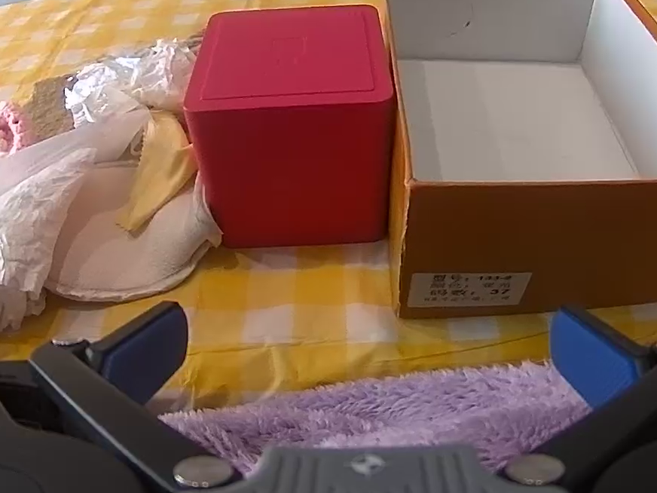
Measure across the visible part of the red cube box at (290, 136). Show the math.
Real size ≈ 15.6 cm
Endpoints: (285, 9), (295, 244)
Size in the image = √((295 - 285)² + (244 - 9)²) = 235 px
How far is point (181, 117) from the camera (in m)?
0.399
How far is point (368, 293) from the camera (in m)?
0.344
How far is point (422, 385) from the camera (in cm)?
24.5
